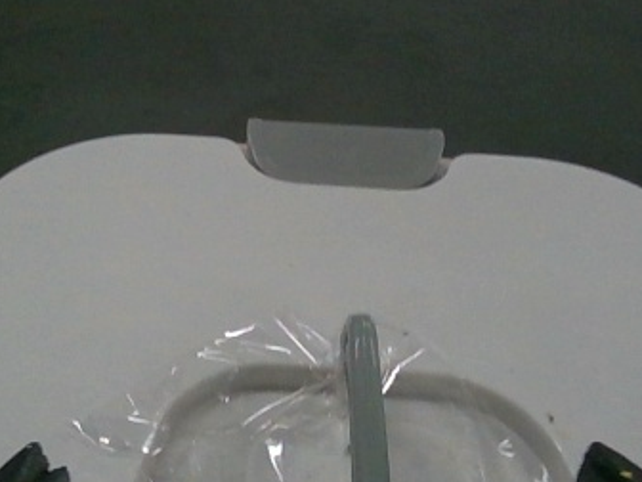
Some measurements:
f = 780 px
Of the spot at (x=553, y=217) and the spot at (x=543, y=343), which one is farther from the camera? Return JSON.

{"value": "spot at (x=553, y=217)"}

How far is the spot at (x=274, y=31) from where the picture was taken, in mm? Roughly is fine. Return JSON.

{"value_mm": 763}

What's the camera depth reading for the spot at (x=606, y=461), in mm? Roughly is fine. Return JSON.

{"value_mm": 97}

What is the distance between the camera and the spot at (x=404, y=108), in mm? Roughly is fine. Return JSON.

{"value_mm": 666}

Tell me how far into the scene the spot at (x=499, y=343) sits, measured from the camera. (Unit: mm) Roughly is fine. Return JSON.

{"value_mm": 199}

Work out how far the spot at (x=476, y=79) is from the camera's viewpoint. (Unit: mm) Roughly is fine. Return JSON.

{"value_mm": 720}

